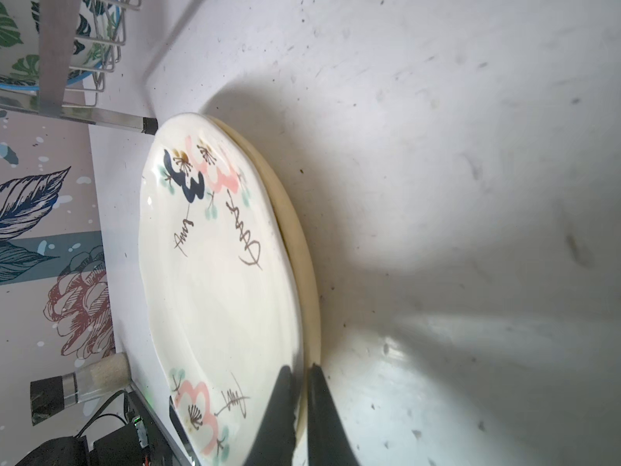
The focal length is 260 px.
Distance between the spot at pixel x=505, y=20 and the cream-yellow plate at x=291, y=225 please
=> 8.2 cm.
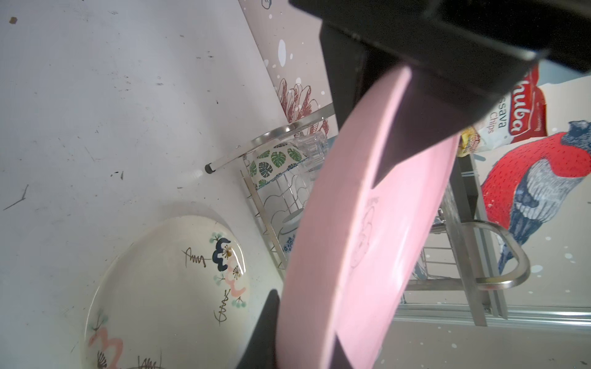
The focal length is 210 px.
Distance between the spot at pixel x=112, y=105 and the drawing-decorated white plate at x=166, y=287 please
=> 22.8 cm.
